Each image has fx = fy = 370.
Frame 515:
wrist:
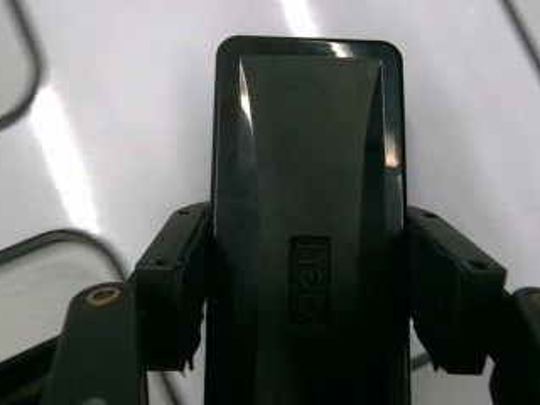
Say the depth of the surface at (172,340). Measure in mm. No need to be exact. Approximately 66 mm.
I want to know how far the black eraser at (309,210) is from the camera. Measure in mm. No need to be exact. Estimated at 77 mm.
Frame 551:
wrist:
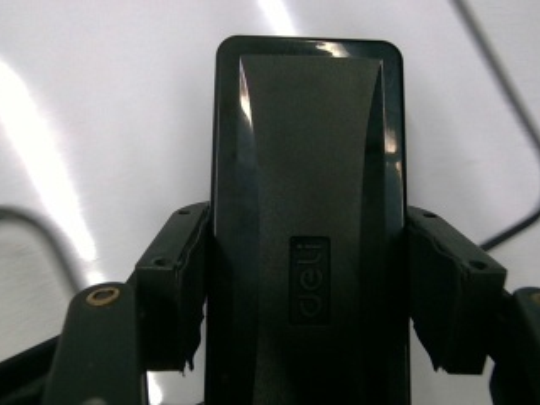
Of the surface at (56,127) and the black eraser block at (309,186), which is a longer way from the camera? The surface at (56,127) is further.
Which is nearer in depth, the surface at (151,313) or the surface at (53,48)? The surface at (151,313), I think.
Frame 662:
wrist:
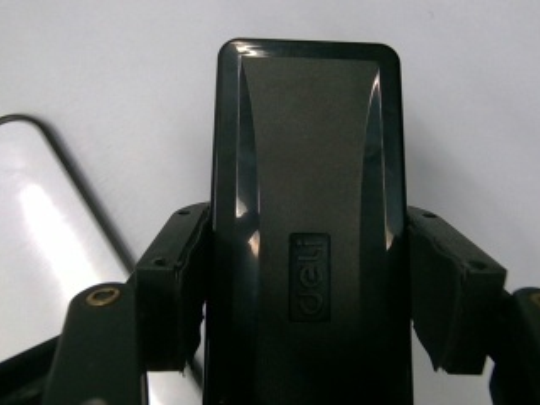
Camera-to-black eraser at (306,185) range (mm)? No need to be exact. Its depth is about 80 mm.
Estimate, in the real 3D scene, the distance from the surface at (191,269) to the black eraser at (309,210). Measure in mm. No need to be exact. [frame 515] I get 27 mm.
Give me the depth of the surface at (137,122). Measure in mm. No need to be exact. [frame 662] 170 mm from the camera.
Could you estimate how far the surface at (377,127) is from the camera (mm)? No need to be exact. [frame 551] Approximately 82 mm.
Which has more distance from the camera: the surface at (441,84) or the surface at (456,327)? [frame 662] The surface at (441,84) is more distant.
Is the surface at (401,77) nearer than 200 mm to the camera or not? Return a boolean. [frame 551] true
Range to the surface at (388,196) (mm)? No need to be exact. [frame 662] The surface at (388,196) sits about 81 mm away.
